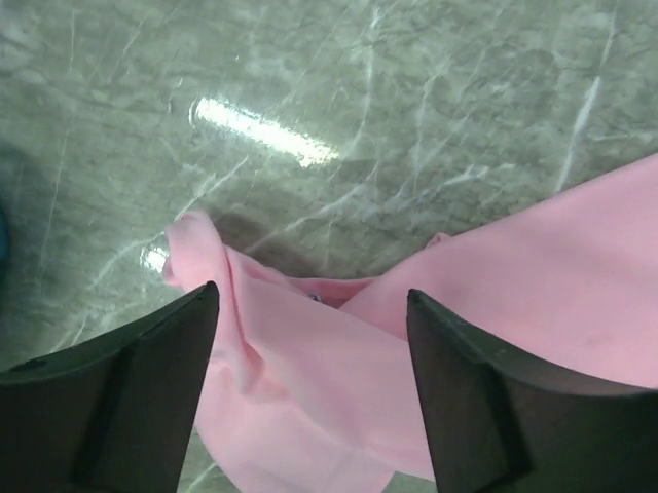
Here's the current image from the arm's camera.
How big is the gap between the gripper tips and the pink cloth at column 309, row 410? 109 mm from the fingertips.
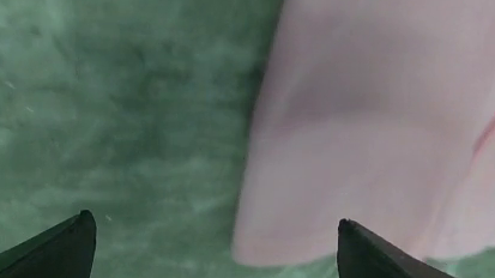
How big is the gap between the gripper tips and the pink fabric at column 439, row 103? 119 mm from the fingertips.
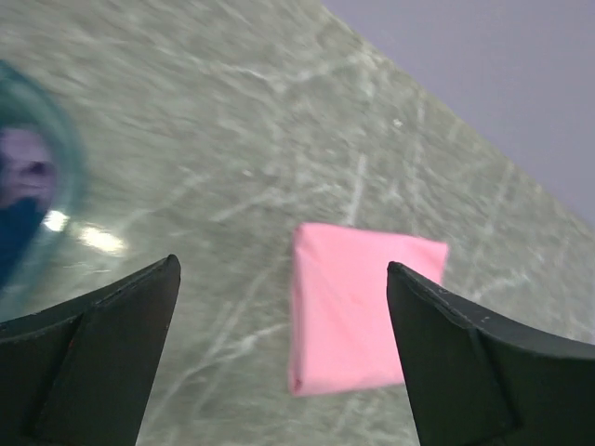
How big is the gap between the gripper tips and the pink cloth at column 344, row 348? 281 mm from the fingertips.
